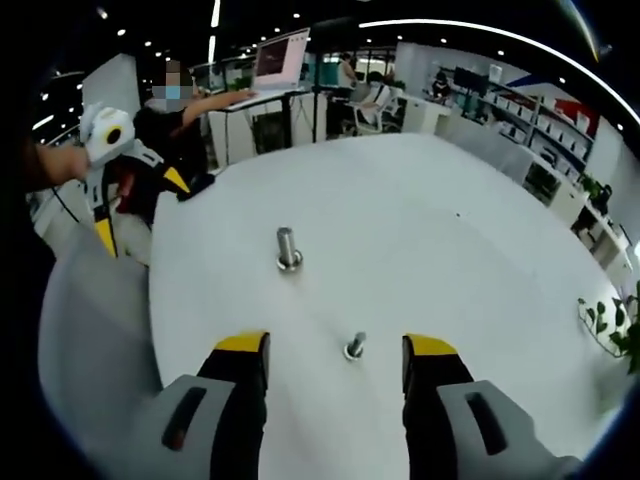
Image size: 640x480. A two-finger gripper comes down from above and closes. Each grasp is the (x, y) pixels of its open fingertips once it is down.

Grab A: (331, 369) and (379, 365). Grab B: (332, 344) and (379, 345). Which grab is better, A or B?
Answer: B

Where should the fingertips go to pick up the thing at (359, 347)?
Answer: [[349, 368], [362, 325]]

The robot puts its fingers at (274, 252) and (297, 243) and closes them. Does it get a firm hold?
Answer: Yes

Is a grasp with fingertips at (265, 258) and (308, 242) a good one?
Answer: Yes

